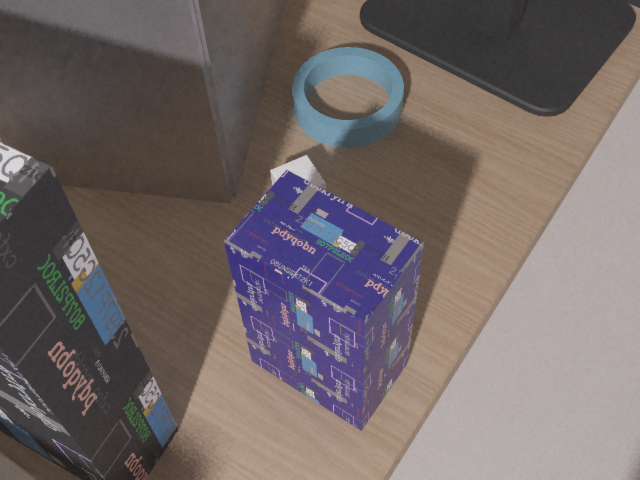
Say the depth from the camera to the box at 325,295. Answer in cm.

44.6 cm

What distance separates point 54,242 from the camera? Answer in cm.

35.3 cm

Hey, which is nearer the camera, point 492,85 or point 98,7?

point 98,7

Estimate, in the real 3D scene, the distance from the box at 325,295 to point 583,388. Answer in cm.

108.6 cm

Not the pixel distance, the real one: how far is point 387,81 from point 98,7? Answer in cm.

28.9 cm

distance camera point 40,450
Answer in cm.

54.9 cm

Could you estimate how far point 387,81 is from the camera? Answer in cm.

73.1 cm

